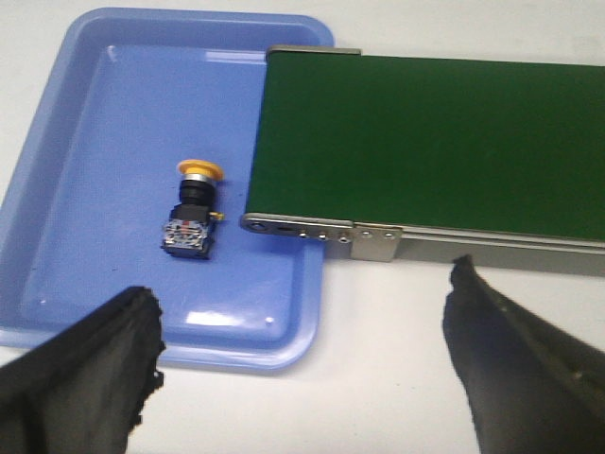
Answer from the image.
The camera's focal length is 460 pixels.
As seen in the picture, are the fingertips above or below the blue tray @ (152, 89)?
below
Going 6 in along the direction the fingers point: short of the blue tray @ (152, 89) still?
yes
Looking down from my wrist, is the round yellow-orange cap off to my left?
yes
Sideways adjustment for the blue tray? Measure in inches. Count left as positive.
5.4
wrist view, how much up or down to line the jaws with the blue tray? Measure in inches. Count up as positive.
0.8
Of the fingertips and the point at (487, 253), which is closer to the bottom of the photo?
the fingertips
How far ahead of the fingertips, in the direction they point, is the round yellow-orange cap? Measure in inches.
10.5
